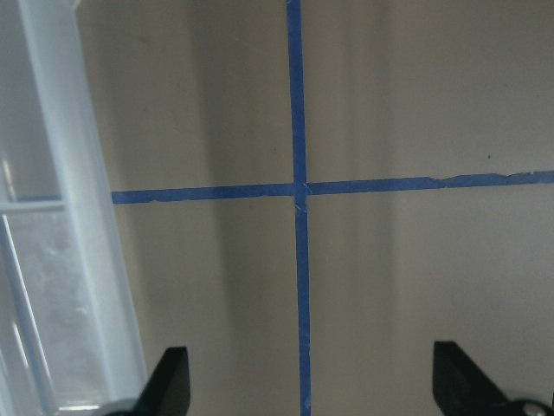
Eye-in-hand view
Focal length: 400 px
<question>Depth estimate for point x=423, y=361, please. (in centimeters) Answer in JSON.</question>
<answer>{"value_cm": 36.4}</answer>
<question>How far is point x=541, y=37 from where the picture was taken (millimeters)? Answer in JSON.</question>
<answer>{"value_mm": 292}</answer>
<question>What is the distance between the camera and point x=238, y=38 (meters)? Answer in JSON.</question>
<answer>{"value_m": 0.287}</answer>
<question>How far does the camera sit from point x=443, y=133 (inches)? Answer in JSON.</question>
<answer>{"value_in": 12.1}</answer>
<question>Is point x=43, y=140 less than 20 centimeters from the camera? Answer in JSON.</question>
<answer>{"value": false}</answer>
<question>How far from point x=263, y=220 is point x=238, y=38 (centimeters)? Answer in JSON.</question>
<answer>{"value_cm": 13.7}</answer>
